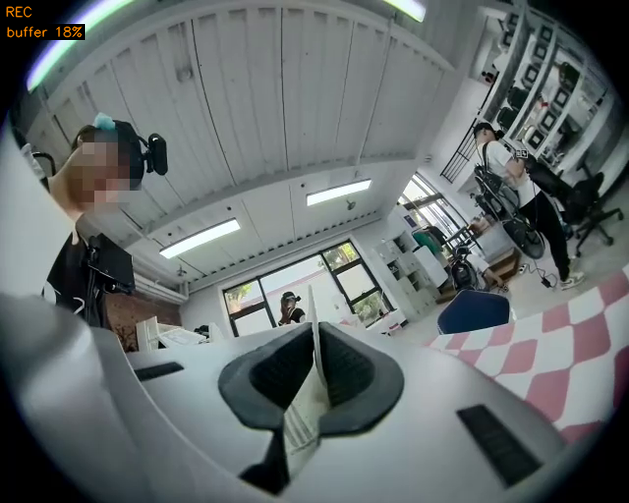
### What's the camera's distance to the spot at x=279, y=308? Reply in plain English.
3.32 m from the camera.

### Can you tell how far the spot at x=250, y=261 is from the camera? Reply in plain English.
Roughly 3.38 m.

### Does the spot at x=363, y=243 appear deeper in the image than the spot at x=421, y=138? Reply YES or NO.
YES

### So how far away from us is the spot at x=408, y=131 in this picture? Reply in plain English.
It's roughly 2.13 m from the lens.

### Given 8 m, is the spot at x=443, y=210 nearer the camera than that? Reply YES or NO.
YES

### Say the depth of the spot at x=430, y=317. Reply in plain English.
Somewhere near 2.52 m.

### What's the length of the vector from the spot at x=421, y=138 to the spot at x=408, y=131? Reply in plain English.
It comes to 0.43 m.

